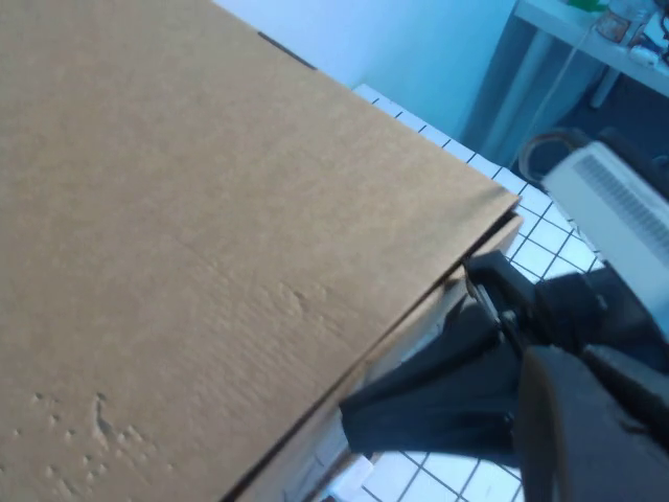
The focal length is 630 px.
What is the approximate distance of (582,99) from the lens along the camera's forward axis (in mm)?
2143

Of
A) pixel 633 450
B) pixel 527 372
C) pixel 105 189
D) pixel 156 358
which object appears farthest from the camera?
pixel 105 189

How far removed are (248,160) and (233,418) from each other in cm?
13.6

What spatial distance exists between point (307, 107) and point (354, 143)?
0.035 m

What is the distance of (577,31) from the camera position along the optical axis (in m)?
1.116

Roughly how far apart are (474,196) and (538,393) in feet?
0.777

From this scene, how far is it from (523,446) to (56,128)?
0.900 feet

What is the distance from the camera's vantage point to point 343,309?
27.1 centimetres

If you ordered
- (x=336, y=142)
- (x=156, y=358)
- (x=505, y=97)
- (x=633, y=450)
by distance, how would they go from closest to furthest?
(x=633, y=450)
(x=156, y=358)
(x=336, y=142)
(x=505, y=97)

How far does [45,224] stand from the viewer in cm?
27.1

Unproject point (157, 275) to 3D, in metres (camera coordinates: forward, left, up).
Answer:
(0.264, 0.074, -0.008)

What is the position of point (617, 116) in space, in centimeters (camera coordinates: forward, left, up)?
(212.2, -92.9, 46.5)

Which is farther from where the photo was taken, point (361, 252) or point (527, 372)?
point (361, 252)

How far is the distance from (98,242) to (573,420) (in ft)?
0.741

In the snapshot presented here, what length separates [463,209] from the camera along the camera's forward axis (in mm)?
323

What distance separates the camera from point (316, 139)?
33.6 centimetres

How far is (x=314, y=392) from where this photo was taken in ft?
0.800

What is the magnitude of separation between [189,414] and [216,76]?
0.199m

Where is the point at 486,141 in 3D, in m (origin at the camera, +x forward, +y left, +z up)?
(1.415, -0.333, 0.256)

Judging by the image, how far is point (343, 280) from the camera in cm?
28.1

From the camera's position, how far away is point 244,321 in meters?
0.258

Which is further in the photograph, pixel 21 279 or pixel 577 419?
pixel 21 279

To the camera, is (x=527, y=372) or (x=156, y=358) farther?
(x=156, y=358)
